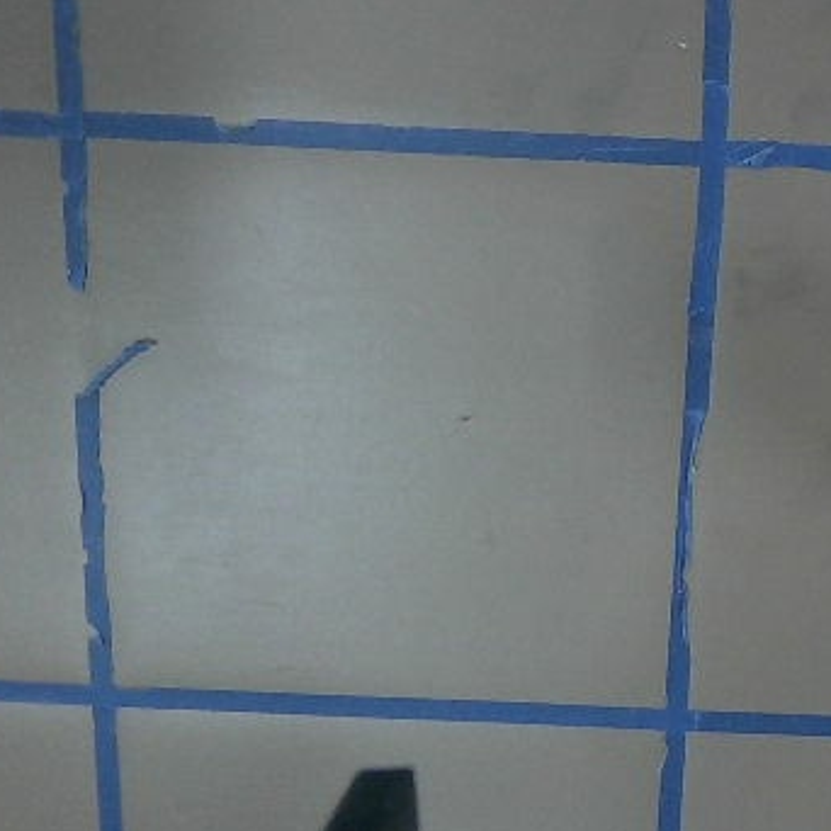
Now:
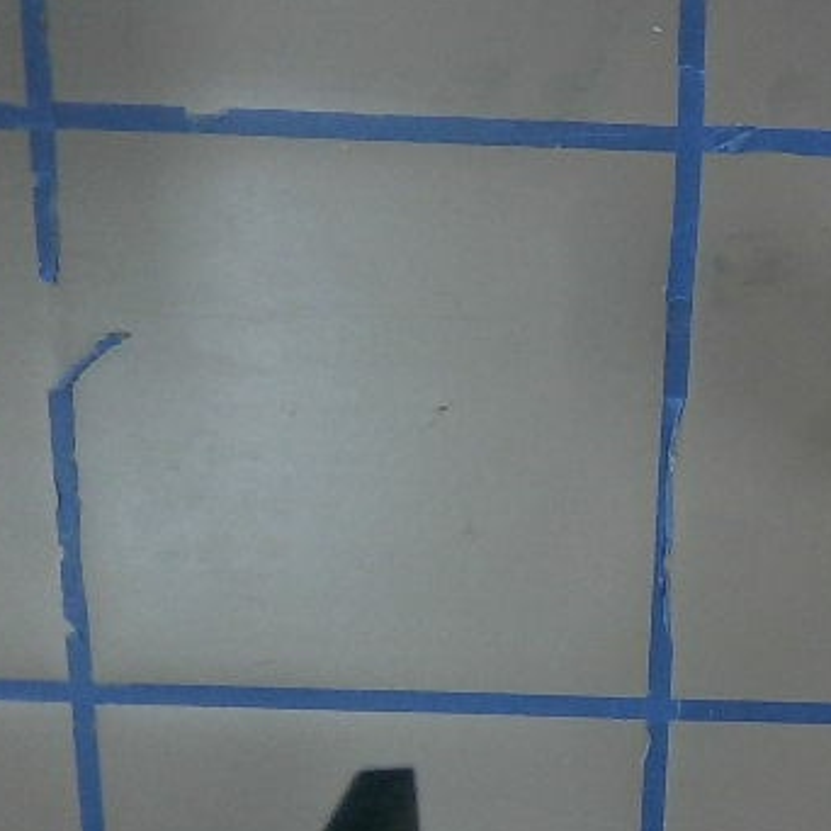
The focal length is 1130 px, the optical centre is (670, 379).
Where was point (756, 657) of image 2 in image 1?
[774, 669]
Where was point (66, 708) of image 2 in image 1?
[87, 711]
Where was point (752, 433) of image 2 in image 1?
[771, 446]
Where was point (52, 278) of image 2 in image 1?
[81, 284]
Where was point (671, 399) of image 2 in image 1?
[692, 412]
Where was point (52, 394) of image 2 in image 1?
[78, 400]
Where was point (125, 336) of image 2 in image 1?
[151, 343]
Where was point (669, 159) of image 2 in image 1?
[692, 173]
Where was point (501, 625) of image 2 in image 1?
[520, 635]
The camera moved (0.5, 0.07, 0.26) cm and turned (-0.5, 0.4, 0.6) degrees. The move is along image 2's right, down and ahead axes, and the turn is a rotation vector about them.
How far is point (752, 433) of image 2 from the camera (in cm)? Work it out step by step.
Match in image 1: (771, 446)
Lens distortion: small
Without the rotation = (771, 446) rotated by (0.5, -0.4, -0.6) degrees = (764, 435)
Disparity in x = 764 - 752 = 12 px
Pixels from centre = 764 - 670 = 94 px
Depth = (focal length * move right - pixels from centre * move ahead) / disparity = (1130 * 0.5 - 94 * 0.26) / 12 = (565 - 24.44) / 12 = 540.56 / 12 = 45.0 cm
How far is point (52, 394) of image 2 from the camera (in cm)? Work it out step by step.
Match in image 1: (78, 400)
Lens distortion: small
Without the rotation = (78, 400) rotated by (0.5, -0.4, -0.6) degrees = (68, 396)
Disparity in x = 68 - 52 = 16 px
Pixels from centre = 68 - 670 = -602 px
Depth = (focal length * move right - pixels from centre * move ahead) / disparity = (1130 * 0.5 - (-602) * 0.26) / 16 = (565 - (-156.52)) / 16 = 721.52 / 16 = 45.1 cm
